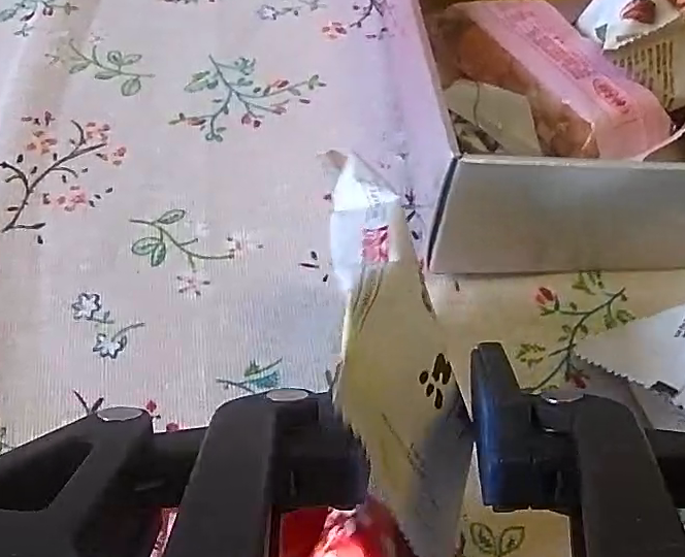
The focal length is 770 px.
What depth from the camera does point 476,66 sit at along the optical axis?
0.864 ft

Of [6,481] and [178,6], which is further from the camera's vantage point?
[178,6]

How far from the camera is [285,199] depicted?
0.246m

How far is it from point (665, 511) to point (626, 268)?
170 millimetres

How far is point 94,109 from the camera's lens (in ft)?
0.868

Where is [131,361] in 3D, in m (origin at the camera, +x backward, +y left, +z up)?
(-0.207, 0.058, -0.024)

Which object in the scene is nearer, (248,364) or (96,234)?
(248,364)

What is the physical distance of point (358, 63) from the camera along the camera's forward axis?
292 mm

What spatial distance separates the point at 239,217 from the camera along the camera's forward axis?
240 millimetres

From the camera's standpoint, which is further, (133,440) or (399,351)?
(399,351)

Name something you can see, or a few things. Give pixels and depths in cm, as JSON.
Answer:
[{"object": "cream snack packet", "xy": [392, 339], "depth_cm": 13.6}]

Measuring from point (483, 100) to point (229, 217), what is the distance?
8.6cm

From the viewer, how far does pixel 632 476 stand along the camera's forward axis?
0.080 metres

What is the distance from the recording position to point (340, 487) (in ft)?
0.335

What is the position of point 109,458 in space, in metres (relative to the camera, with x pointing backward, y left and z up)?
(-0.088, 0.028, -0.022)

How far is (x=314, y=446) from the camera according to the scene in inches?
3.99

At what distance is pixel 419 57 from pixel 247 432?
15.8 centimetres

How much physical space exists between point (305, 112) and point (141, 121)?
5.9cm
